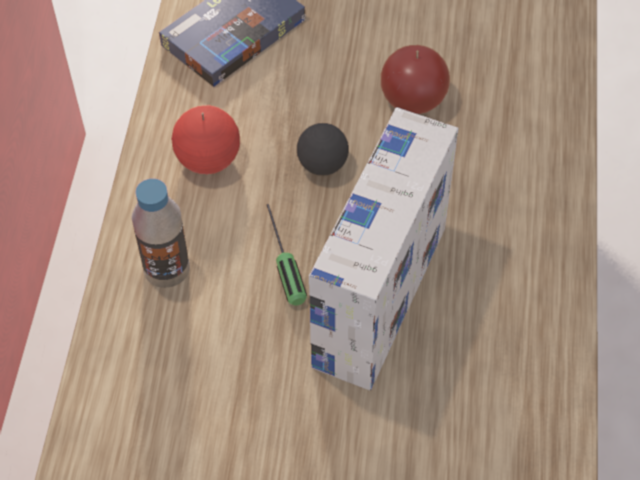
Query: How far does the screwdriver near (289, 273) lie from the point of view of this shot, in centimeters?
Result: 127.7 cm
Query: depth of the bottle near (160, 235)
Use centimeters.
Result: 121.4 cm
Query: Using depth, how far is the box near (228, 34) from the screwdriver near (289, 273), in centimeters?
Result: 33.2 cm
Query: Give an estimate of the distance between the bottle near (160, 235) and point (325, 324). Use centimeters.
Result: 18.8 cm
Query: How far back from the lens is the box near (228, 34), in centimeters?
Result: 145.5 cm
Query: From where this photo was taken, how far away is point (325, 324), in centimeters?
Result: 115.6 cm
